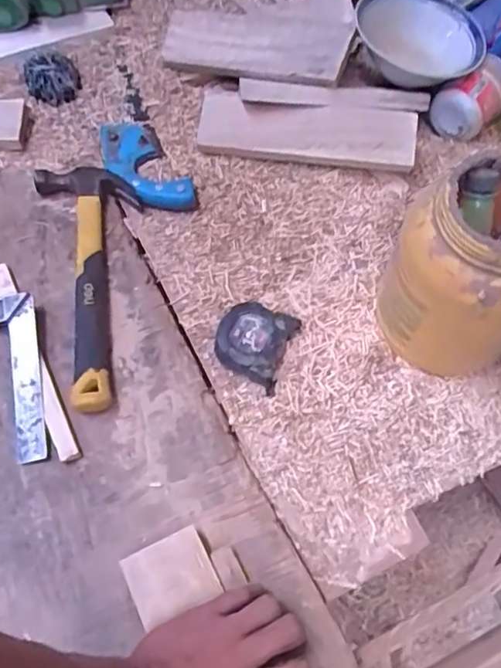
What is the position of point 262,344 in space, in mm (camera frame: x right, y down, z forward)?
(13, 11, 606)

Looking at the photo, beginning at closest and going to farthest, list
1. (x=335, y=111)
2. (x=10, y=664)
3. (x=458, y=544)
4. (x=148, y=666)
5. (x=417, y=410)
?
(x=10, y=664) < (x=148, y=666) < (x=417, y=410) < (x=335, y=111) < (x=458, y=544)

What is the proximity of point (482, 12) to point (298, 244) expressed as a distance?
421 mm

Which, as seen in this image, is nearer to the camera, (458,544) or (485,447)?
(485,447)

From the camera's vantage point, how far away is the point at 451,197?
0.467 m

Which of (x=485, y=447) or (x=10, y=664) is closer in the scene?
(x=10, y=664)

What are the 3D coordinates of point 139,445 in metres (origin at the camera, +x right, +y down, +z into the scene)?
(-0.115, 0.115, 0.566)

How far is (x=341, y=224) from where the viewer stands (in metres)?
0.687

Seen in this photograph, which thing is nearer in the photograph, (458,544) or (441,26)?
(441,26)

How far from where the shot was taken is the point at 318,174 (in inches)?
28.70

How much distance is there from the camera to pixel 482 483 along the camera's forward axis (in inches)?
35.25

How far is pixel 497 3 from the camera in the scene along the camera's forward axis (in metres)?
0.752

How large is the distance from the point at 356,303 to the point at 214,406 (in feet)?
0.677

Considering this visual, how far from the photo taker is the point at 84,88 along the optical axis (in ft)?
2.508

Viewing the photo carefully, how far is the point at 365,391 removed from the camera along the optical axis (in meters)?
0.615

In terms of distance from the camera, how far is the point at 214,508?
0.540m

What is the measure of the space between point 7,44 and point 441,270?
0.683 meters

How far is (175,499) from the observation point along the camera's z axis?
1.771ft

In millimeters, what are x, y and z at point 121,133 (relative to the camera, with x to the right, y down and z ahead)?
(-173, -270, 753)

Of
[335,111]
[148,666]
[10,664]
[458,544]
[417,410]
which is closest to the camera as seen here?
[10,664]

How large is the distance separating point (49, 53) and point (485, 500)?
934mm

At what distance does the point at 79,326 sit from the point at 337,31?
47.1cm

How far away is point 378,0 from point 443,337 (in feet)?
1.620
